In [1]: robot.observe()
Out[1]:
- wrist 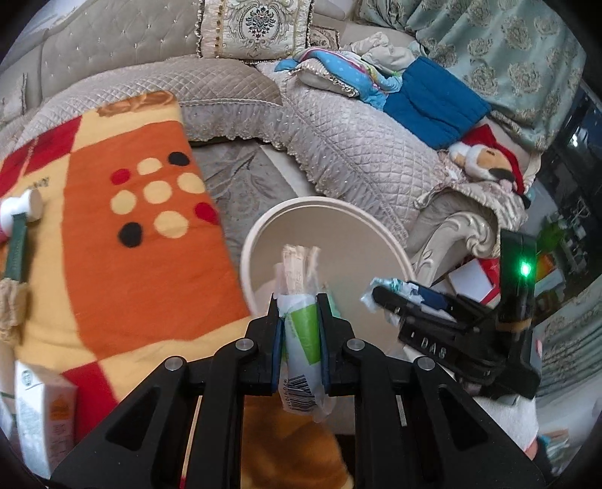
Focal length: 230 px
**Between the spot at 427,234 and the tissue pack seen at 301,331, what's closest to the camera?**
The tissue pack seen at 301,331.

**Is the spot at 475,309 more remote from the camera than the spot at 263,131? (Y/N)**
N.

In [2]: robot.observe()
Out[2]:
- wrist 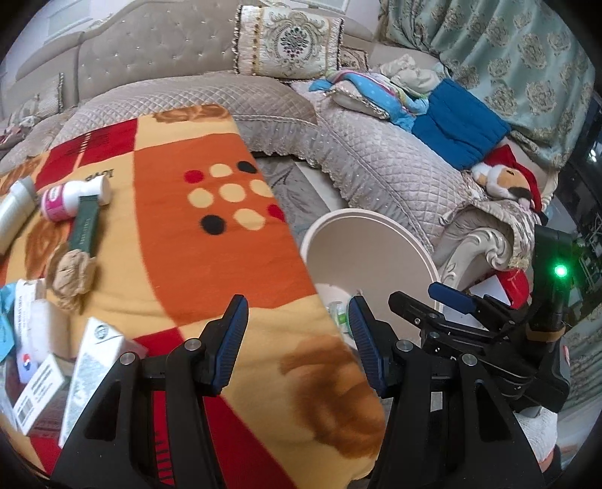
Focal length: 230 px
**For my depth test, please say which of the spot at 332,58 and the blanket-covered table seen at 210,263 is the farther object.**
The spot at 332,58.

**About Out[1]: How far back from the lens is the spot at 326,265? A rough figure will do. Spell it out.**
Four hundred eighty-seven millimetres.

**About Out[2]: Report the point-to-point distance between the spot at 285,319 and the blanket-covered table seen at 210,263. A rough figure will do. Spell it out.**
Ninety millimetres.

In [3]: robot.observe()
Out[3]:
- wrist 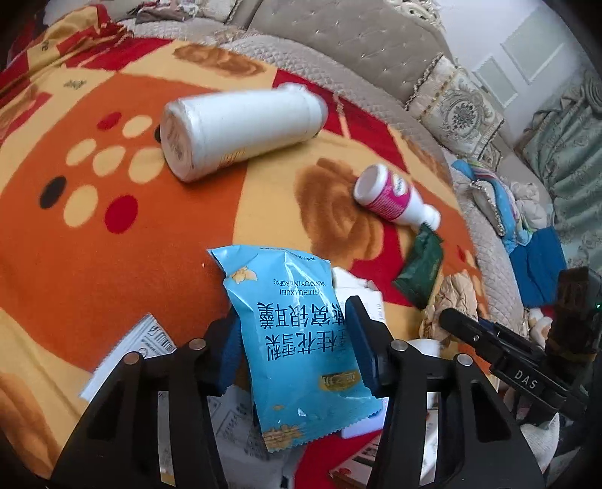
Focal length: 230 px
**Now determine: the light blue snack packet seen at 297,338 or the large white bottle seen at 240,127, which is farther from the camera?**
The large white bottle.

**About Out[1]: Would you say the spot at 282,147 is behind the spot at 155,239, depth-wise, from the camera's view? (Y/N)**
Y.

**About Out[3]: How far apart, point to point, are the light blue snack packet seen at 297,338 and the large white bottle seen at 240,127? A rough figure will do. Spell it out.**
One hundred forty-four millimetres.

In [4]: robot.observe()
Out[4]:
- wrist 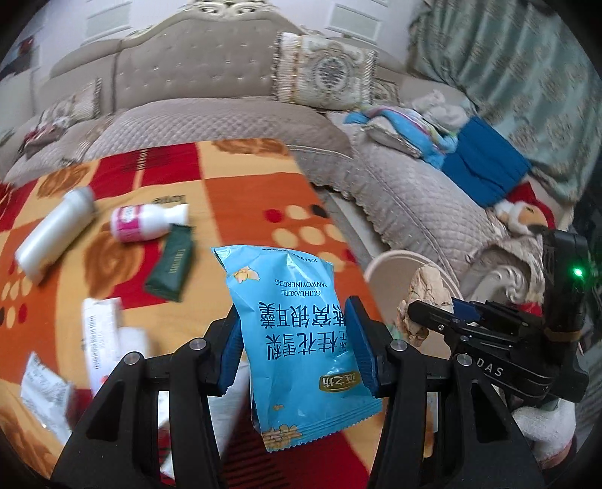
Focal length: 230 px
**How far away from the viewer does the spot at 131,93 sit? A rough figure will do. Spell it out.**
Nine hundred sixty-one millimetres.

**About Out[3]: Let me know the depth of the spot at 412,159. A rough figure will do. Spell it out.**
Four hundred two millimetres.

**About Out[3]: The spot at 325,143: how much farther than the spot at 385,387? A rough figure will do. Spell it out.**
Two hundred fourteen millimetres.

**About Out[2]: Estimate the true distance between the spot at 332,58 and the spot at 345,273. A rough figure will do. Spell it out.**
One thousand four hundred twenty-four millimetres.

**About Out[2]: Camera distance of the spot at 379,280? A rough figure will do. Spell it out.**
Four hundred ninety-nine millimetres.

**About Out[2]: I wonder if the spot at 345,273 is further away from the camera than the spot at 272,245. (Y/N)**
Y.

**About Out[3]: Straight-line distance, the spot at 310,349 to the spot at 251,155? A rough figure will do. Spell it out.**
One hundred fifty-six millimetres.

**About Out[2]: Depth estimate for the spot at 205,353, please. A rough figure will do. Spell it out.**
Seventy-five millimetres.

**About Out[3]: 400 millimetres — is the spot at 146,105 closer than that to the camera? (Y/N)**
Y.

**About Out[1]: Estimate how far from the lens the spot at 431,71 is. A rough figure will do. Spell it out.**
Seven hundred three millimetres.

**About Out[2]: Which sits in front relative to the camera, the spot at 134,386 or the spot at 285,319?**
The spot at 134,386.

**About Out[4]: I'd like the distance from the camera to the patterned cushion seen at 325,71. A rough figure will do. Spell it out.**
One thousand one hundred thirty millimetres.

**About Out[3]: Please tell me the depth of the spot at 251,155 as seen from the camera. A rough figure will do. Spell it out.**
One hundred eighty-four millimetres.

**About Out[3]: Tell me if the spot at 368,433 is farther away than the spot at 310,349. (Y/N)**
Y.

